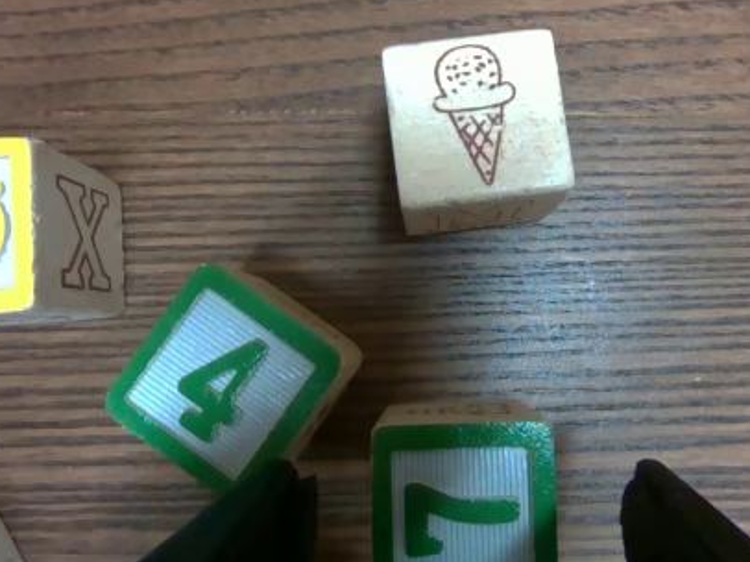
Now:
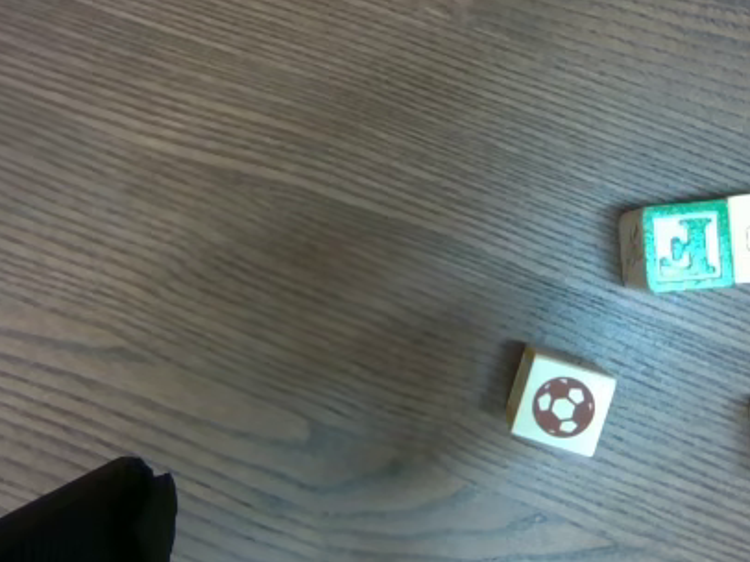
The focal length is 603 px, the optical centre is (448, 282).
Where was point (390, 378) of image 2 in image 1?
out of view
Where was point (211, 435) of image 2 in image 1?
out of view
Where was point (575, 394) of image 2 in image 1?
out of view
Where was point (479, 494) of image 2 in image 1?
out of view
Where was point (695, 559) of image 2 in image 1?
out of view
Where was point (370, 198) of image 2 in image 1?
out of view
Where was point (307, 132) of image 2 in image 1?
out of view
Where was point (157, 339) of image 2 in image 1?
out of view
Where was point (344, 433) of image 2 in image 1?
out of view
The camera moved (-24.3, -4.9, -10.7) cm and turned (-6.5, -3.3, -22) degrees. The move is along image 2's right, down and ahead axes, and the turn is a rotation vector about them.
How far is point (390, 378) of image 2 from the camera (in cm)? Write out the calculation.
Same point in image 1: out of view, so can't triangulate
Depth by eye: about 24.3 cm
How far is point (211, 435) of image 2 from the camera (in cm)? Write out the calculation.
Same point in image 1: out of view, so can't triangulate
Depth by eye: about 24.5 cm
